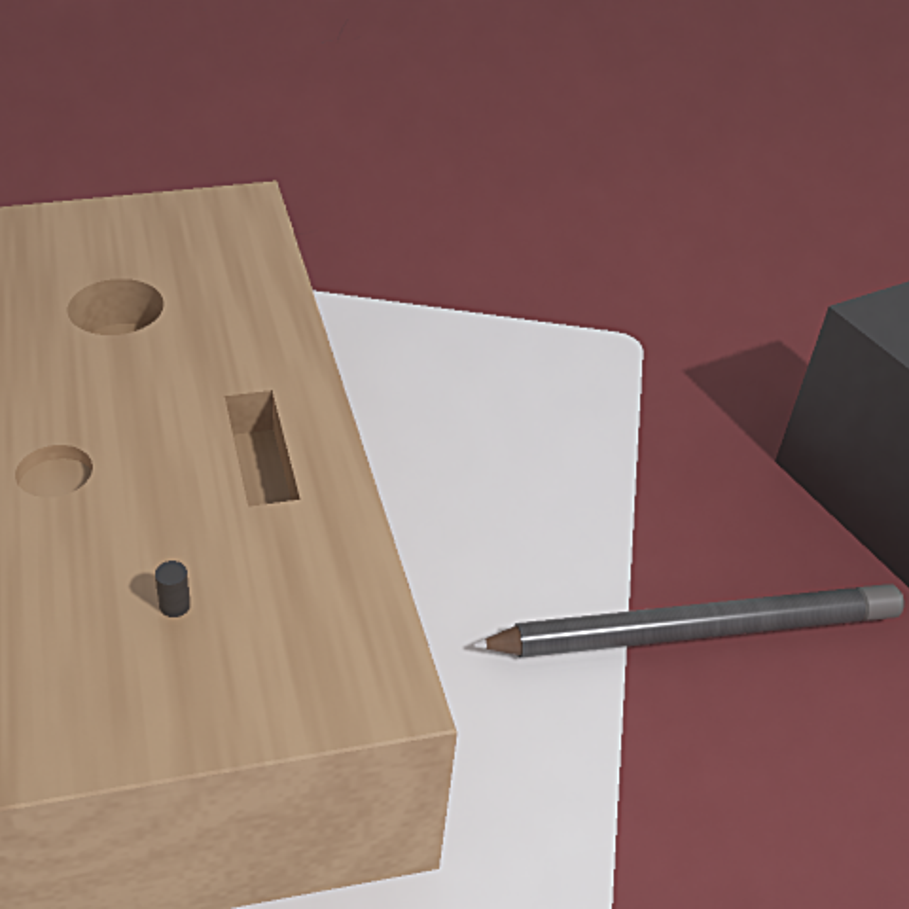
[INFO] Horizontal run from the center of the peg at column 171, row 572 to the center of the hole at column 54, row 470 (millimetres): 47
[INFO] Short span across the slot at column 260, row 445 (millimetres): 11
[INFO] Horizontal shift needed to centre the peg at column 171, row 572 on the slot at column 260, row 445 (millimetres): 48
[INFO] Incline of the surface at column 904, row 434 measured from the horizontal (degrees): 90
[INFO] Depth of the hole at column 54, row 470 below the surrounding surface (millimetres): 4
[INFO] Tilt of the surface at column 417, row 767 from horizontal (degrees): 90
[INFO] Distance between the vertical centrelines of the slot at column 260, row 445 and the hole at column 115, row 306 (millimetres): 64
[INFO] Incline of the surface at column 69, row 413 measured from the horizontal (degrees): 0
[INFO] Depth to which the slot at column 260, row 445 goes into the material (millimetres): 12
